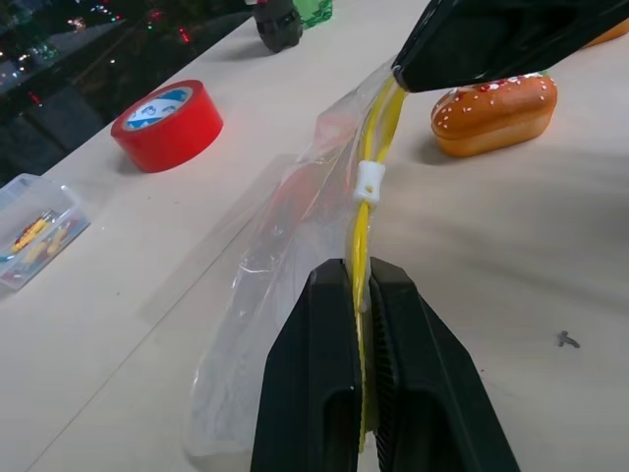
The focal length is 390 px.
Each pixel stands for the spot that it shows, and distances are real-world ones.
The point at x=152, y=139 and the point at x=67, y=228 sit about 11.2 centimetres from each other.
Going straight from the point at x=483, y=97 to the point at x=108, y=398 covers 27.1 centimetres.
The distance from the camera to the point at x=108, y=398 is 20.8 centimetres.
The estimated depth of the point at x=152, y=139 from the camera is 36.8 centimetres.
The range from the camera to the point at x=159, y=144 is 37.2 centimetres.
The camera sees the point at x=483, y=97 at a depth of 22.8 centimetres.
